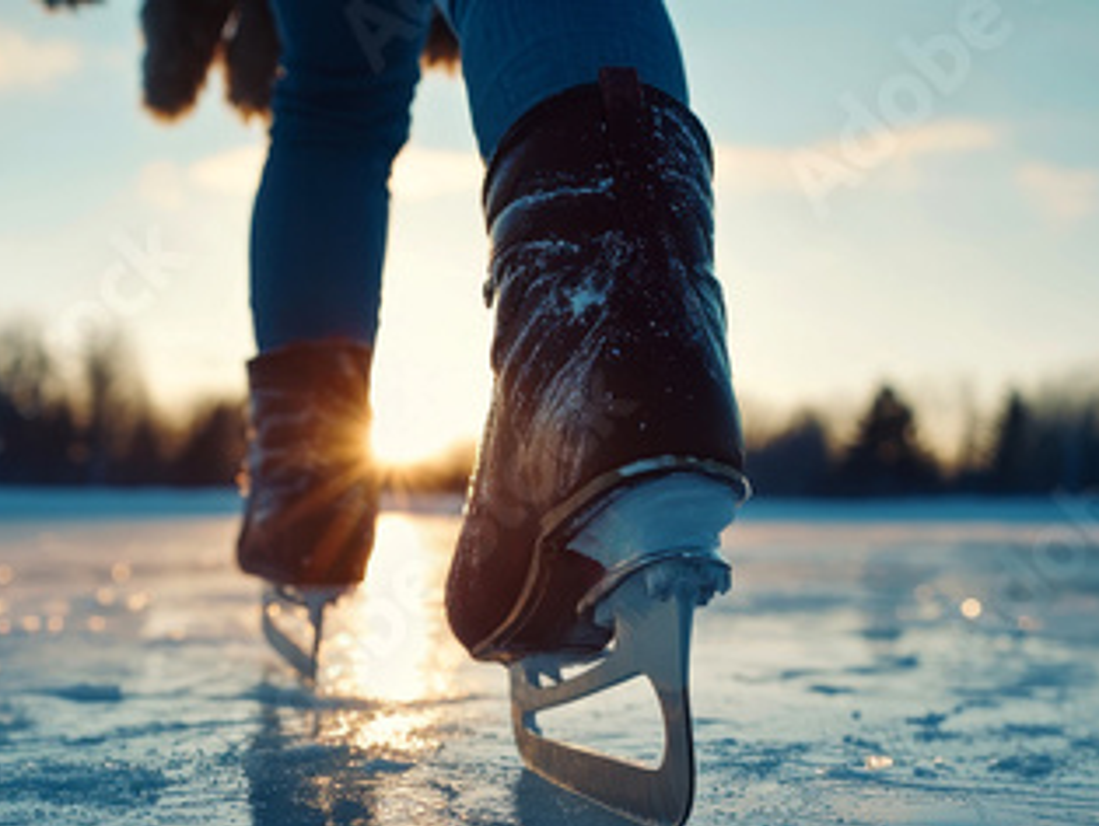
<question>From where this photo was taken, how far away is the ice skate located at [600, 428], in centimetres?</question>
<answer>55.1 centimetres</answer>
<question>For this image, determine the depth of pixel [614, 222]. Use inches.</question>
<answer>22.5 inches</answer>
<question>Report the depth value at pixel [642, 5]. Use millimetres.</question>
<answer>611 millimetres</answer>
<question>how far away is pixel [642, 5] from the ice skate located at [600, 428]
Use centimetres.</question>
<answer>19.1 centimetres</answer>
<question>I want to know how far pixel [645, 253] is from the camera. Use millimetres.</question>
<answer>569 millimetres</answer>
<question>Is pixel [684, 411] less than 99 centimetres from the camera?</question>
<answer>Yes</answer>
